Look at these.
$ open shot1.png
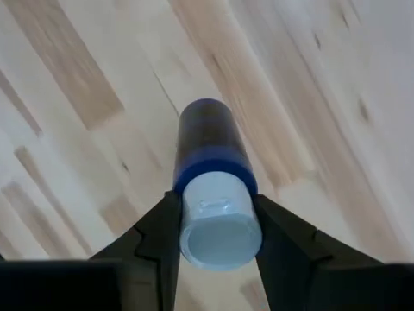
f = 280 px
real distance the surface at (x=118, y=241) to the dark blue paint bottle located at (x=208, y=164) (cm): 4.7
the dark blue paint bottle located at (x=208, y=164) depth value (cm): 10.4
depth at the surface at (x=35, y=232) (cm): 31.1
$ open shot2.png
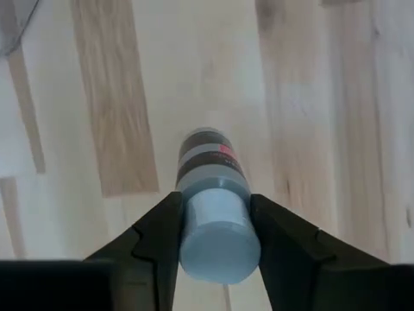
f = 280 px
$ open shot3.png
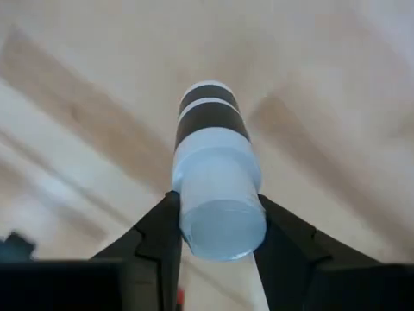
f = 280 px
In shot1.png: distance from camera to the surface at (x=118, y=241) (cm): 6.7
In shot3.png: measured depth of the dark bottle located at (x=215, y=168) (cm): 8.8
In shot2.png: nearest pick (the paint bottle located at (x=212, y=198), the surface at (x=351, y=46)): paint bottle located at (x=212, y=198)
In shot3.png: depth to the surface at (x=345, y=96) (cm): 18.0
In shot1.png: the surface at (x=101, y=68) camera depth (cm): 26.5
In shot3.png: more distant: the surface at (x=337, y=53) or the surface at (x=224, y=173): surface at (x=337, y=53)
